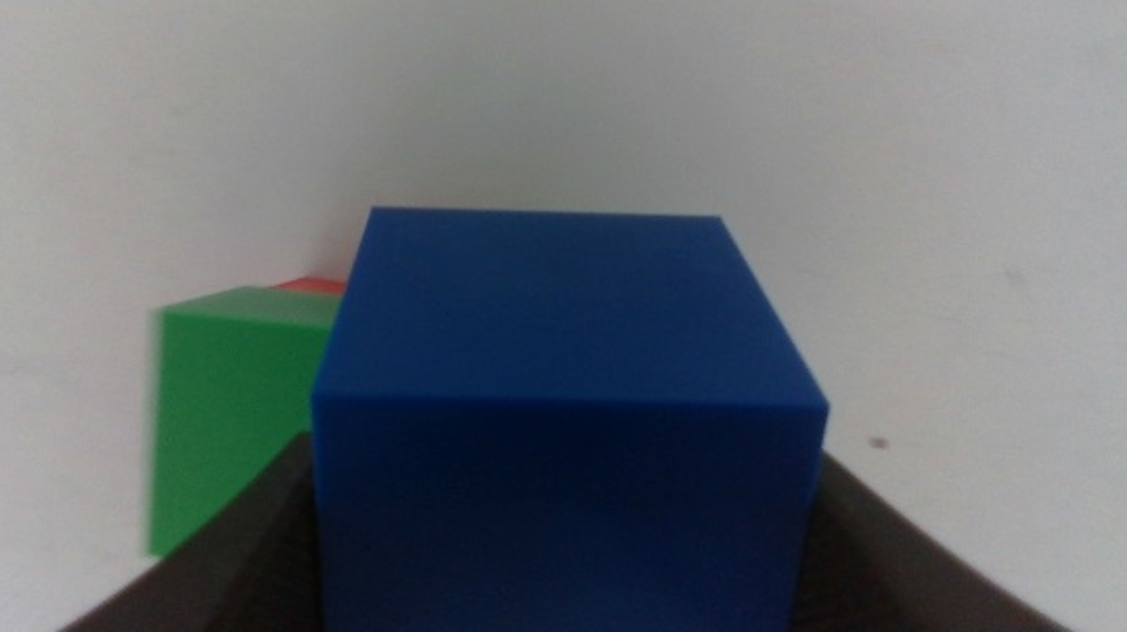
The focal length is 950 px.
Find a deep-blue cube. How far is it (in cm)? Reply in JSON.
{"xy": [568, 402], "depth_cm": 9.9}
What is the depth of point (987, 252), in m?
0.269
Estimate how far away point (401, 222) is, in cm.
14.5
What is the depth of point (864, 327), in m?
0.272
